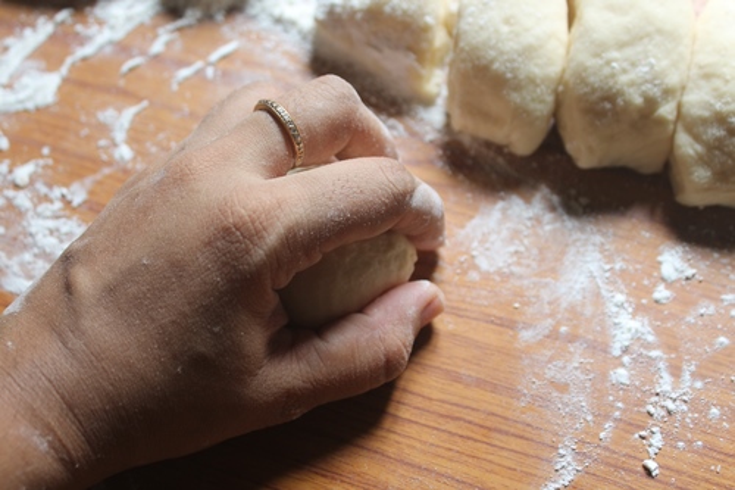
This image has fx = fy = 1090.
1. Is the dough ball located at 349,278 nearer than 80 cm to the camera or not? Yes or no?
Yes
